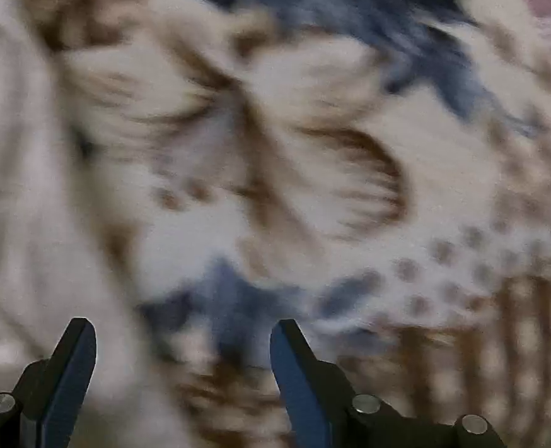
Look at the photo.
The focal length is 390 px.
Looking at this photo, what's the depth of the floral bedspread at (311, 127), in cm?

Roughly 14 cm

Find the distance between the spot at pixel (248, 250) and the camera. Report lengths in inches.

Roughly 5 in

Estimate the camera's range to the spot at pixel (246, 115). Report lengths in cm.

Roughly 14 cm

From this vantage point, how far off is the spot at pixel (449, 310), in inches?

Roughly 6 in

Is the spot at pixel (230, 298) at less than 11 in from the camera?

Yes

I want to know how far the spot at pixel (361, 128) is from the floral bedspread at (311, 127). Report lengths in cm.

Roughly 2 cm

